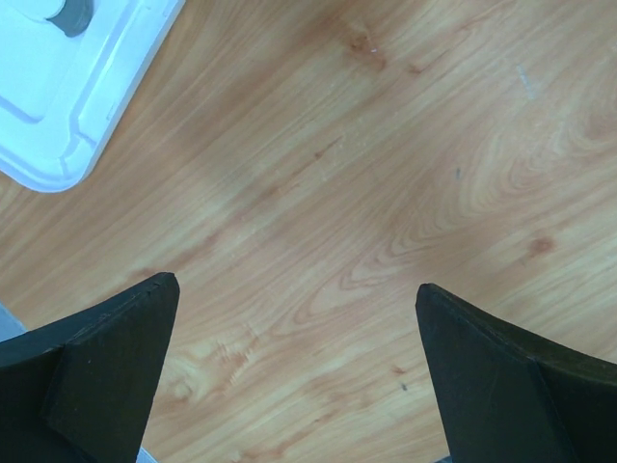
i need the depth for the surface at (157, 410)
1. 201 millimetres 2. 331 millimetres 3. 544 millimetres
2.
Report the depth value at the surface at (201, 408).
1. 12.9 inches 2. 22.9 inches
1.
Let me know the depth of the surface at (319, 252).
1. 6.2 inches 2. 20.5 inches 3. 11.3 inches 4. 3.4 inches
3.
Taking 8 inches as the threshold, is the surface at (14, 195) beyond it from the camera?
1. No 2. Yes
2.
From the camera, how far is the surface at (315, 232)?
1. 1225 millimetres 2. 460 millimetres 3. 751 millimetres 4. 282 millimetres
4.
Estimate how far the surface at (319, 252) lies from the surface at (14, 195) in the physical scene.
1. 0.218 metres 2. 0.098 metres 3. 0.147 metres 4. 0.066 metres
1.
